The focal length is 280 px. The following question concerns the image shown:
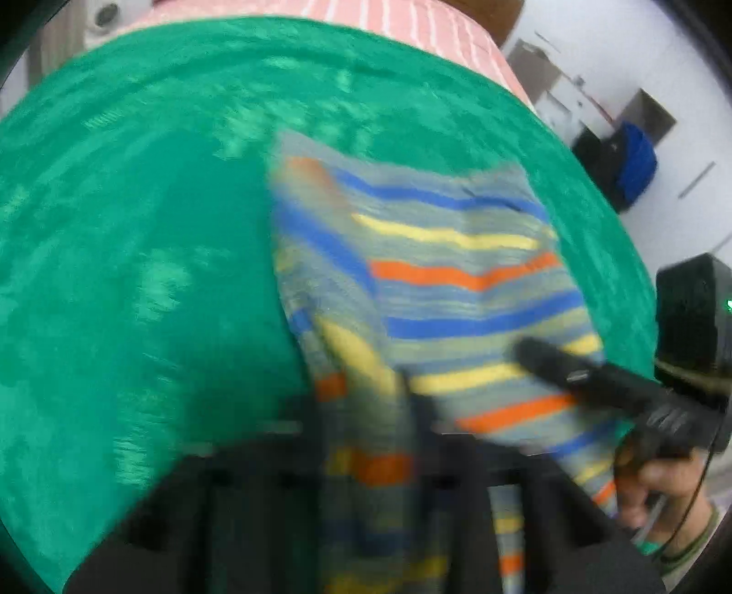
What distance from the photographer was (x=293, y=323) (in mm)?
114

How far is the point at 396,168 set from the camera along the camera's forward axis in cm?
18.2

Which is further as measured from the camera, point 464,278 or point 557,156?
point 557,156

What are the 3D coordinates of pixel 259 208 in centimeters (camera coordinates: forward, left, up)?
(13.8, 5.5, 5.0)

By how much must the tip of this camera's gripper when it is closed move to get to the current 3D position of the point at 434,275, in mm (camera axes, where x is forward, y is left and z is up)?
(11, -37, 49)

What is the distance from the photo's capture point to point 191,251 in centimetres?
11.6

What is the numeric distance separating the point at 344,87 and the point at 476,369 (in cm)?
30.0

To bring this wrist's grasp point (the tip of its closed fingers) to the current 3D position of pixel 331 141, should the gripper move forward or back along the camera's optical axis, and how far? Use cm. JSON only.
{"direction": "forward", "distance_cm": 5.3}

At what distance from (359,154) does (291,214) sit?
95mm

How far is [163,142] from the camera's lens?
0.449ft

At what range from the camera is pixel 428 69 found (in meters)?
0.402

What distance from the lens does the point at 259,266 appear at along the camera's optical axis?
125mm

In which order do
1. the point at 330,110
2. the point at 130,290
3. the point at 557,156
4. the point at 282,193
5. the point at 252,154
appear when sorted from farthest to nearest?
the point at 557,156, the point at 330,110, the point at 252,154, the point at 282,193, the point at 130,290

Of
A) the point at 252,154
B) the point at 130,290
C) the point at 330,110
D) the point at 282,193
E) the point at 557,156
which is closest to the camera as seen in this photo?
the point at 130,290

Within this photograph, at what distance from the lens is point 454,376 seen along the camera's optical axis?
118 millimetres

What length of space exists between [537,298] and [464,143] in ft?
0.679

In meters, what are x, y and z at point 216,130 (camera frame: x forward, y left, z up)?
(0.155, 0.104, 0.123)

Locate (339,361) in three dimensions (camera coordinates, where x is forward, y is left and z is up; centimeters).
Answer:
(9.8, 0.8, -2.1)

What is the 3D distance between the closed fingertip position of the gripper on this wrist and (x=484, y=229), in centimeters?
12.5

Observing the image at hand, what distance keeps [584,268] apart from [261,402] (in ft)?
1.032

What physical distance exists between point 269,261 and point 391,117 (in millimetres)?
206

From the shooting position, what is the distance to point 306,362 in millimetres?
108

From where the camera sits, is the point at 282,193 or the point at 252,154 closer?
the point at 282,193

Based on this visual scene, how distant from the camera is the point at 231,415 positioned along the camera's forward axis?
0.094 meters

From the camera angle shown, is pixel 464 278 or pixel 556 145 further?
pixel 556 145

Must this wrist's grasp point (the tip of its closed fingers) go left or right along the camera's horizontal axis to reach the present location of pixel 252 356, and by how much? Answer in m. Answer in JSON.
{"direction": "left", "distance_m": 0.044}

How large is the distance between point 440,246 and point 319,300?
8.4 cm
